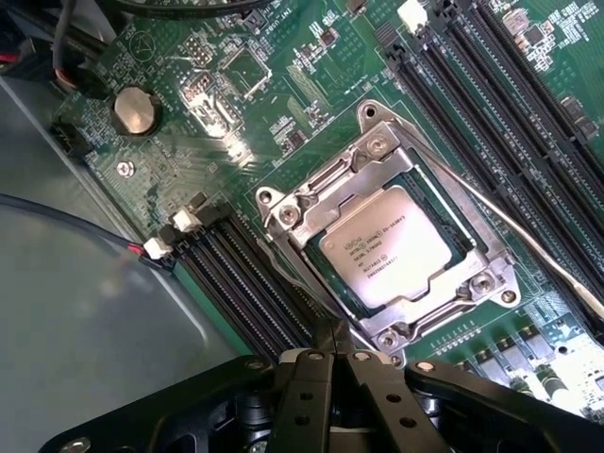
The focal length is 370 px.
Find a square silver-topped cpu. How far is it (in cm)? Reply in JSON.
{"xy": [384, 247], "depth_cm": 14.9}
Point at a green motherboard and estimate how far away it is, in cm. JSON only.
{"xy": [288, 75], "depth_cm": 15.0}
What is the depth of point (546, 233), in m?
0.140
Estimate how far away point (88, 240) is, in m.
0.157
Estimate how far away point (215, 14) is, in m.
0.131
